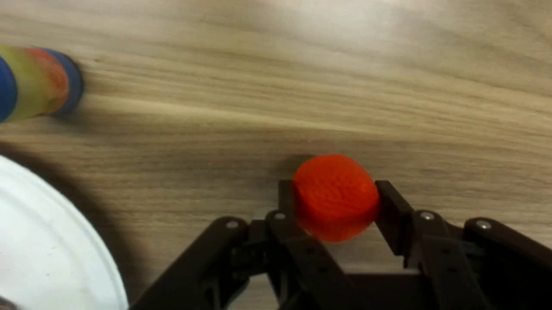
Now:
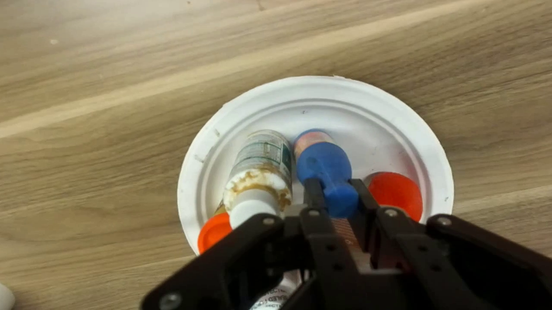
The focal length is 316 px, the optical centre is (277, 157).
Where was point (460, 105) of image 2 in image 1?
[170, 224]
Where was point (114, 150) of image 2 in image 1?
out of view
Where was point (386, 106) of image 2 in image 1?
[46, 203]
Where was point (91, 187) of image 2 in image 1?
out of view
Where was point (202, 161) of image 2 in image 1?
out of view
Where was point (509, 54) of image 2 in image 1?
[231, 183]
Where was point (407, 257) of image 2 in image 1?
on the gripper
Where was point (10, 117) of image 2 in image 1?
out of view
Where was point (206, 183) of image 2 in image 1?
out of view
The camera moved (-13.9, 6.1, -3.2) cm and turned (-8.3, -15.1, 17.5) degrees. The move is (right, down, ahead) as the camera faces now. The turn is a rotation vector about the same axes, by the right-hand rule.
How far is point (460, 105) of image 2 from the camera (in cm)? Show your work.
Match in image 1: (170, 224)
Lens distortion: small
Corrected for the turn = (170, 224) rotated by (8.3, 15.1, -17.5) degrees = (274, 191)
Parallax in x = 274 − 460 = -186 px
Pixels from centre = 274 − 277 = -3 px
Depth = (focal length × move right − pixels from centre × move ahead) ÷ parallax = (316 × (-13.9) − (-3) × (-3.2)) ÷ (-186) = (-4392.4 − 9.6) ÷ (-186) = -4402 ÷ (-186) = 23.7 cm
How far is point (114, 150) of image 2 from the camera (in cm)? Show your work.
Match in image 1: out of view, so can't triangulate
Depth ≈ 26.3 cm
